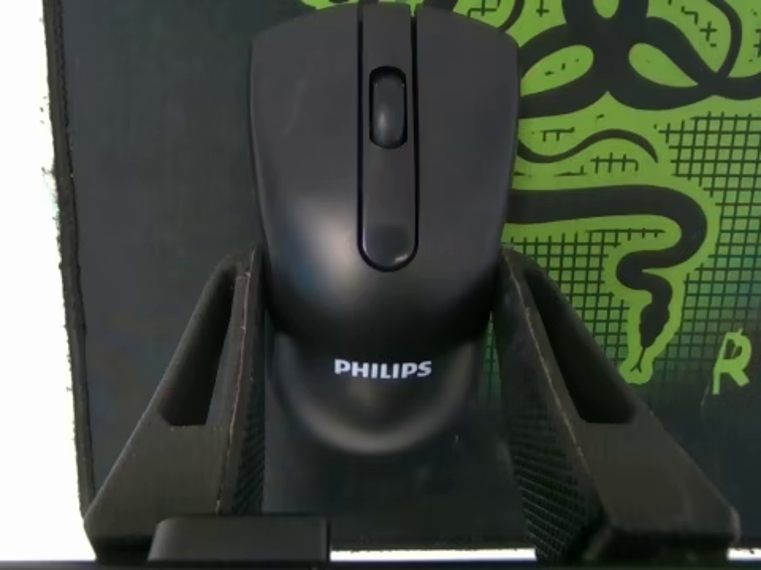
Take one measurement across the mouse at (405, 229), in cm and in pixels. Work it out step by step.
True size ≈ 5.0 cm
Endpoints: (262, 229), (501, 229)
Apparent size = 501 - 262 = 239 px
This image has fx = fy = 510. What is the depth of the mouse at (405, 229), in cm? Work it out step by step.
Depth = focal length * true size / apparent size = 510 * 5.0 / 239 = 10.7 cm
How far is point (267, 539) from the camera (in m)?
0.061
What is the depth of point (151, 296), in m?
0.139
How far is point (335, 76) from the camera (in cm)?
10.1
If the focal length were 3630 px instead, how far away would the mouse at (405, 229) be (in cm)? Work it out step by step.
Depth = focal length * true size / apparent size = 3630 * 5.0 / 239 = 75.9 cm
